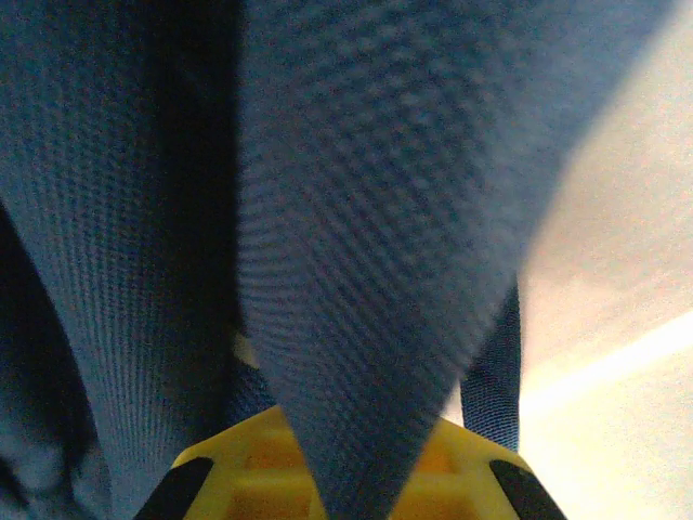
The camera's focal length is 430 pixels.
Pixel <626, 205> to pixel <638, 215>, how far? (in meters) Reply in plain English.
Taking depth into account, pixel <626, 205> and pixel <638, 215> are 0.004 m apart.
How much is the distance from pixel <566, 476> to pixel <638, 442>? (in meters) Reply in plain English.
The distance from pixel <566, 476> to pixel <638, 442> is 0.028 m.
Which sits closer to the camera, pixel <566, 476> or pixel <628, 161>, in this frame? Reply in plain English.
Looking at pixel <566, 476> and pixel <628, 161>, the camera sits closer to pixel <628, 161>.
depth from camera for pixel <638, 215>
(in meters) Reply in plain English.
Looking through the camera, pixel <638, 215> is about 0.115 m away.
Find the real distance, not the image one, between pixel <650, 438> and pixel <611, 278>. (in meters) Reply in plain English.
The 3D distance between pixel <650, 438> and pixel <611, 278> comes to 0.054 m.
depth of pixel <650, 438>
(in meters) Reply in plain English.
Pixel <650, 438> has a depth from the camera of 0.132 m.
Can you tell how far pixel <626, 205> is from the camera? (in meters) Reply in plain English.
Looking through the camera, pixel <626, 205> is about 0.115 m away.
